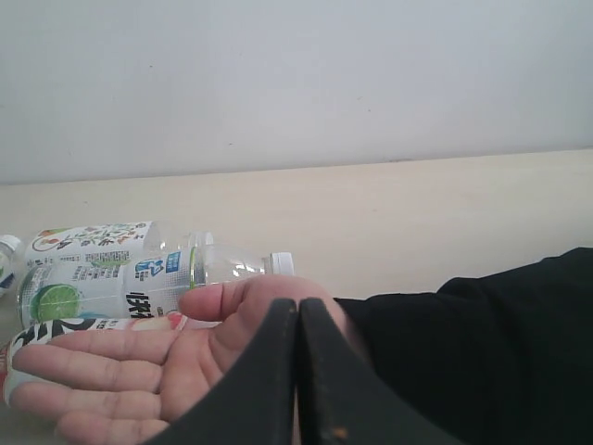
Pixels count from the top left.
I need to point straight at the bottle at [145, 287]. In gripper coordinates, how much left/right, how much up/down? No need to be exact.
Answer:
It's 0.12 m to the left and 0.12 m down in the gripper's frame.
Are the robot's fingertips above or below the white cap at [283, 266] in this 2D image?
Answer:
In the 2D image, the robot's fingertips are below the white cap at [283, 266].
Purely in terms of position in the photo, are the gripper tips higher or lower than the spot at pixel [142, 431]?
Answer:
In the photo, the gripper tips appear higher than the spot at pixel [142, 431].
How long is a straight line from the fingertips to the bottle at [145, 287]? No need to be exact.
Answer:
Estimated at 0.29 m.
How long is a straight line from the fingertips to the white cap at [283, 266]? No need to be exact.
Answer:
Estimated at 0.28 m.
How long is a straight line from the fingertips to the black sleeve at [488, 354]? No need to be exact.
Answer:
Estimated at 0.14 m.
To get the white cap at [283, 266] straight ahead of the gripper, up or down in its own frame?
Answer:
The gripper should go down.
